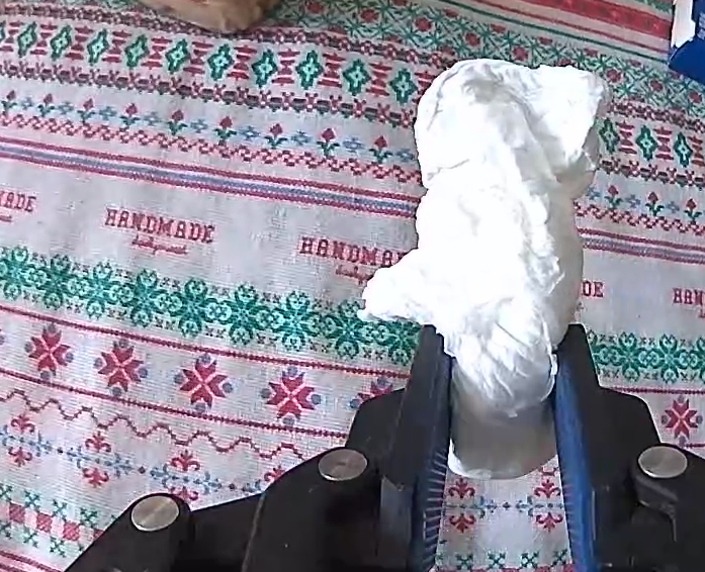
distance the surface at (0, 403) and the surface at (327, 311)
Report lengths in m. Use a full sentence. The 3D distance between the surface at (0, 403) and the surface at (327, 311) comes to 0.123 meters.
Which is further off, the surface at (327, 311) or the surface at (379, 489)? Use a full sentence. Of the surface at (327, 311) and the surface at (379, 489), the more remote from the camera is the surface at (327, 311).
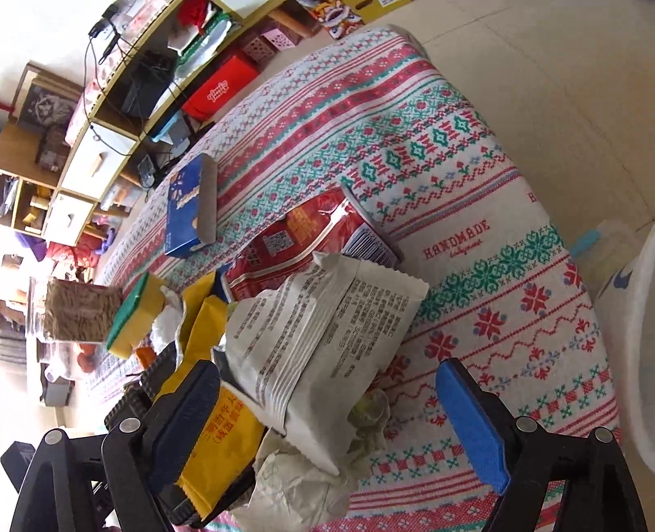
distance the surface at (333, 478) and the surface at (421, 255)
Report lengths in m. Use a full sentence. The 3D distance between the surface at (333, 478) and the surface at (421, 255) comes to 0.126 meters.
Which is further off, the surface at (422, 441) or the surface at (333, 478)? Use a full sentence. Of the surface at (422, 441) and the surface at (333, 478), the more remote from the camera is the surface at (422, 441).
